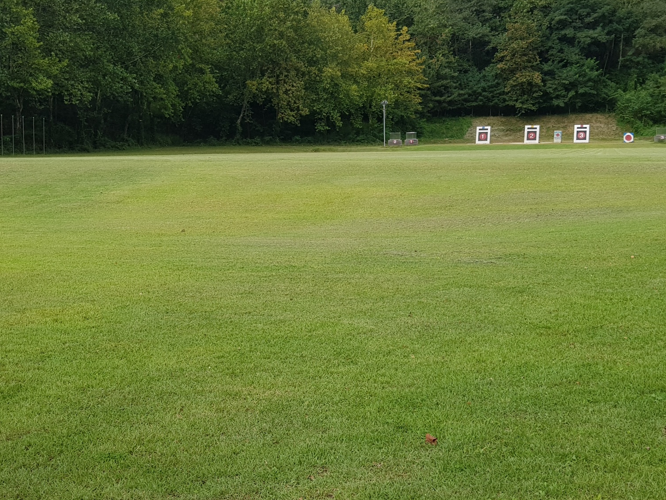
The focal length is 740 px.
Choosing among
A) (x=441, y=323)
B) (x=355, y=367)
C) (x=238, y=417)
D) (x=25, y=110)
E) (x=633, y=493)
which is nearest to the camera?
(x=633, y=493)

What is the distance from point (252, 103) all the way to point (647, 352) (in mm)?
72803

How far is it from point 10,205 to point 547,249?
16.2 metres

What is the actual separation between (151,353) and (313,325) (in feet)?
6.10

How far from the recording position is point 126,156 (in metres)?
41.3

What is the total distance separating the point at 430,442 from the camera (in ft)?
16.5

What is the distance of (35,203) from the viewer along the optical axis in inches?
890

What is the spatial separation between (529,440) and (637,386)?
156 cm

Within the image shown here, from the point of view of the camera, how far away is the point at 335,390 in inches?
238

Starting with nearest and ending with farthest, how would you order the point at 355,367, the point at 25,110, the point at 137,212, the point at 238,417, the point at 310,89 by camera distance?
the point at 238,417
the point at 355,367
the point at 137,212
the point at 25,110
the point at 310,89

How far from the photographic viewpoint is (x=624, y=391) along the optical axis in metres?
6.00

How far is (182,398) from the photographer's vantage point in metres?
5.86

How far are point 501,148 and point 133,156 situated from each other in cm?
2892

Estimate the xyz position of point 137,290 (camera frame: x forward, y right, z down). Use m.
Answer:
(10.19, -2.70, 0.55)

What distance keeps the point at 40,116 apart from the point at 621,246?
5321 centimetres

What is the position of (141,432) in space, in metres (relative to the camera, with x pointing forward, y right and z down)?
(5.19, -1.34, 1.28)

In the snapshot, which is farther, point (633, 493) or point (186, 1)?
point (186, 1)

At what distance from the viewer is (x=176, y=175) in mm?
27940

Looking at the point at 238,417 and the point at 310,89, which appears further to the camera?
the point at 310,89

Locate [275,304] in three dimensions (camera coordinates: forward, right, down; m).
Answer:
(9.24, -0.72, 0.68)

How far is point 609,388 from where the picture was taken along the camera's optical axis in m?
6.07

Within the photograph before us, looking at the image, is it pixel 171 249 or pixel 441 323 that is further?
pixel 171 249

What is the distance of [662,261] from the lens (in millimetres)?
11616
